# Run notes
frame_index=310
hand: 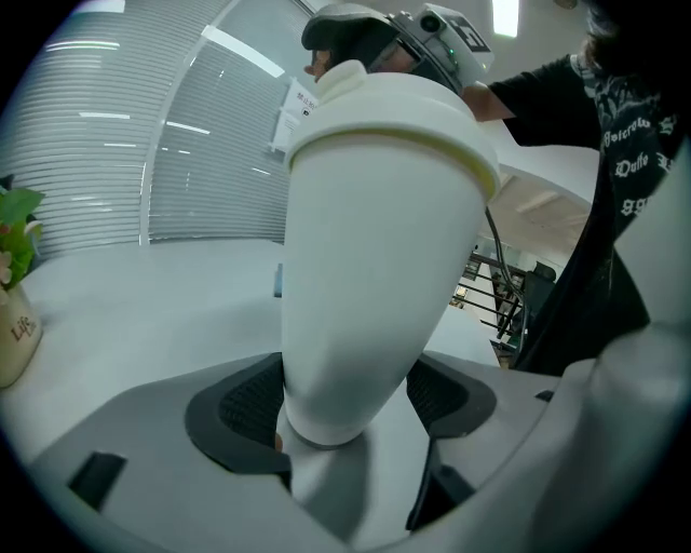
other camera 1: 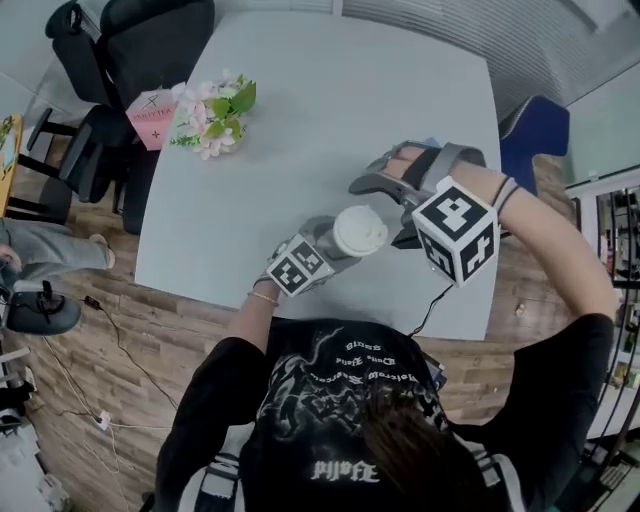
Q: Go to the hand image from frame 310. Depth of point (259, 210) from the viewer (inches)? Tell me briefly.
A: Roughly 31.3 in.
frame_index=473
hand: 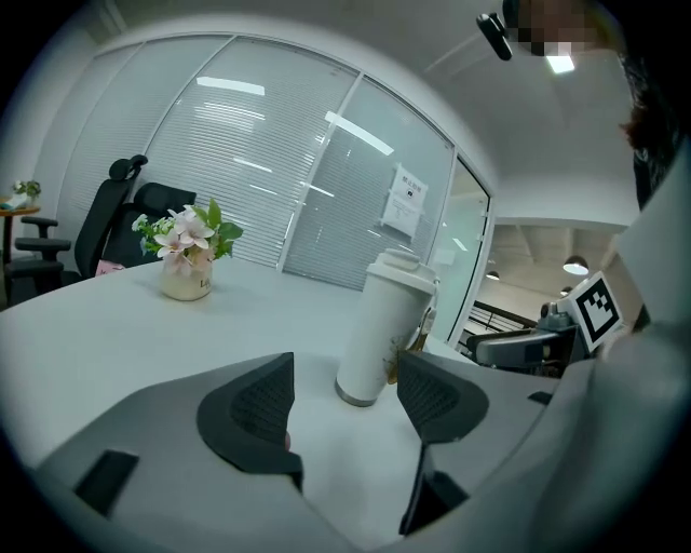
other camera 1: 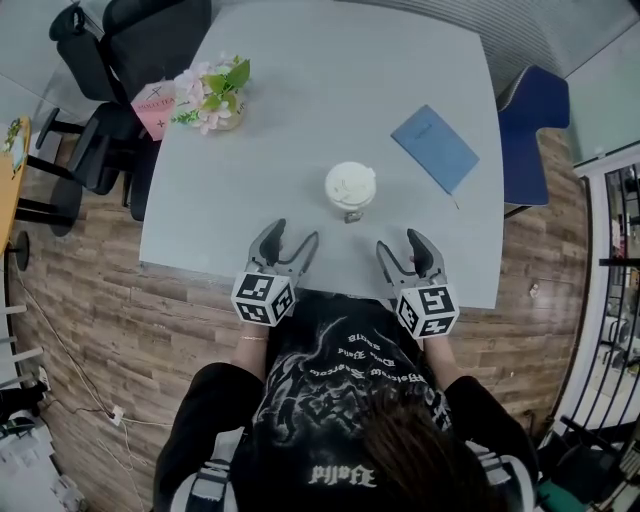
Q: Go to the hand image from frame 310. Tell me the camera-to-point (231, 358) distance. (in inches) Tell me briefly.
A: Maybe 5.7 in.
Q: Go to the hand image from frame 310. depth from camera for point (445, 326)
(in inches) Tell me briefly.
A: I'd estimate 12.4 in.
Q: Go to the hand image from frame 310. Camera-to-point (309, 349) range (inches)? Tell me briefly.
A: About 2.1 in from the camera.
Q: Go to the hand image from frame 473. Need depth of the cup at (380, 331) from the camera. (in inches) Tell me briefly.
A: About 6.7 in.
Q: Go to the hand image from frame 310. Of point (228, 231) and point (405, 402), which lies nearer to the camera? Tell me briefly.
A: That would be point (405, 402).
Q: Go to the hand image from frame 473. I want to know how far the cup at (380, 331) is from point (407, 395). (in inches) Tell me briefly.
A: Close to 3.7 in.
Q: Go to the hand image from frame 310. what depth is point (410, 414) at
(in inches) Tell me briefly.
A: About 5.0 in from the camera.
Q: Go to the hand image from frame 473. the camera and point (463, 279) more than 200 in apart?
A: No
